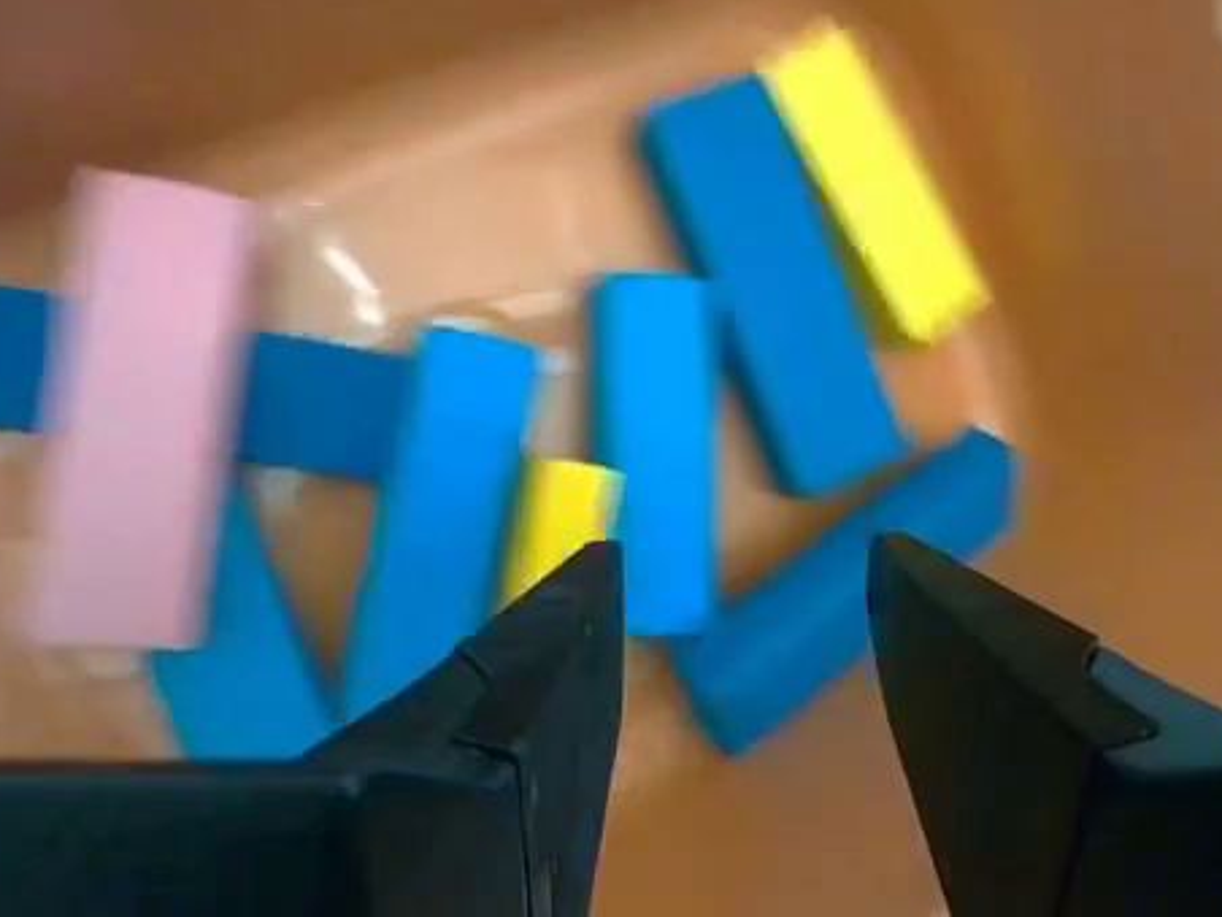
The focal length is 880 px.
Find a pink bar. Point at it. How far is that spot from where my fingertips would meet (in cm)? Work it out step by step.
Where the fingertips would meet: at (737, 591), depth: about 11.0 cm
Pink bar: at (139, 404), depth: about 13.8 cm
Ahead = object depth - fingertip depth = 13.8 - 11.0 = 2.8 cm
Right of the fingertips: about -9.2 cm
Down from the fingertips: about -2.4 cm
Distance = sqrt(ahead^2 + right^2 + down^2) = sqrt(2.8^2 + (-9.2)^2 + (-2.4)^2) = 9.9 cm
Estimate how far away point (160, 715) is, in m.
0.16
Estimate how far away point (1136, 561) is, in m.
0.19
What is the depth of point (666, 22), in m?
0.19
